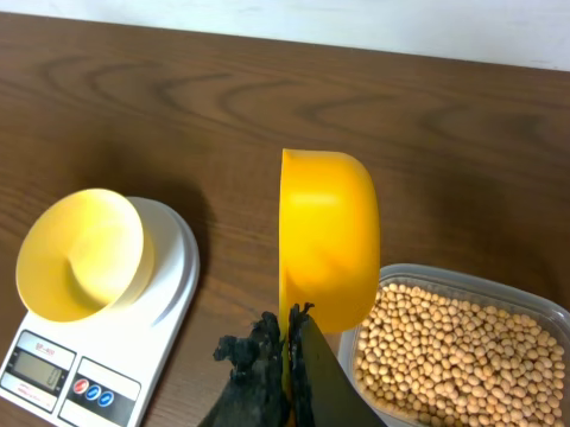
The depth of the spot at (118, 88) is 19.9 inches.
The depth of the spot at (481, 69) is 17.5 inches.
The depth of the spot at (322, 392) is 2.4 inches.
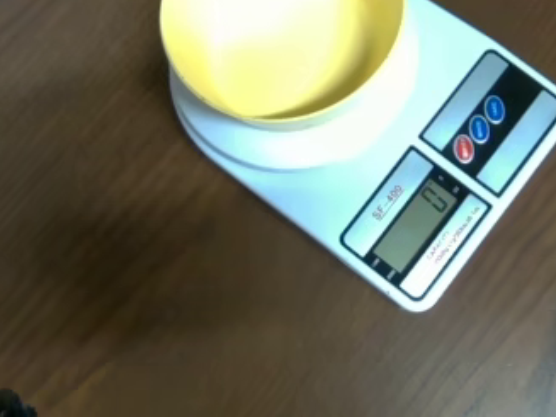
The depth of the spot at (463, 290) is 11.8 inches.
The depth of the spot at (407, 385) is 11.5 inches.
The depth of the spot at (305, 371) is 11.9 inches.
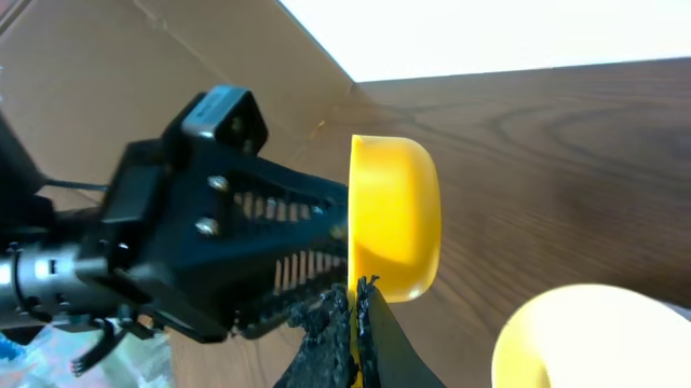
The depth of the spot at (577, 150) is 15.1 inches.
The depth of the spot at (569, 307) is 9.4 inches.
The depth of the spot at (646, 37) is 14.5 inches.
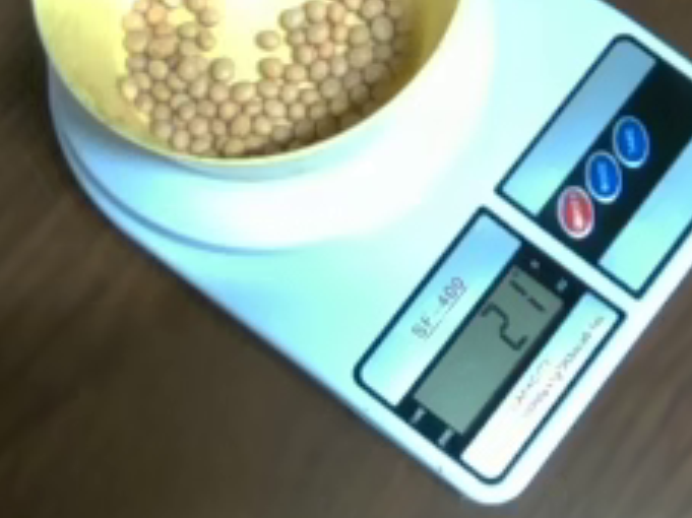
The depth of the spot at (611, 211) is 12.3 inches.
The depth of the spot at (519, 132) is 12.6 inches.
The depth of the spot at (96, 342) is 12.8 inches.
